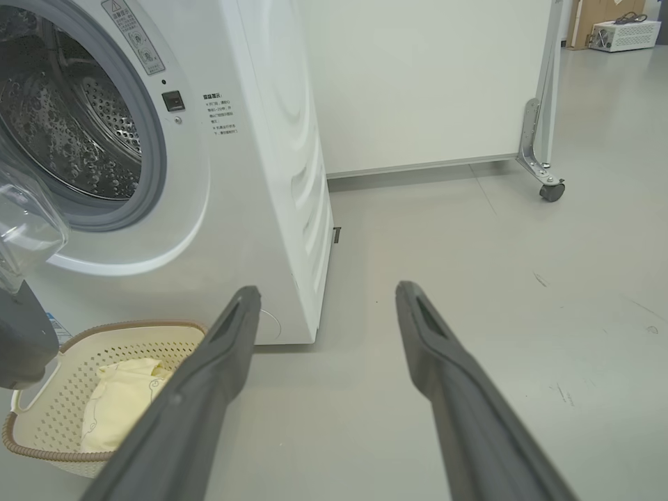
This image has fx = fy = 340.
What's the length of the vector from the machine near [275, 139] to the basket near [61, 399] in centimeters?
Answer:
53.8
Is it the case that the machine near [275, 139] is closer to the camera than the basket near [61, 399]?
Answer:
Yes.
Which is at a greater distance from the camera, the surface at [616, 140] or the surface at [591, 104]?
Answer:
surface at [591, 104]
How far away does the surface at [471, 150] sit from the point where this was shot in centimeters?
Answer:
104.7
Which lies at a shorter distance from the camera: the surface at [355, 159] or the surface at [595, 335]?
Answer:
surface at [595, 335]
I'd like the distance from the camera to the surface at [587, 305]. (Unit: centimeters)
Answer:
64.3
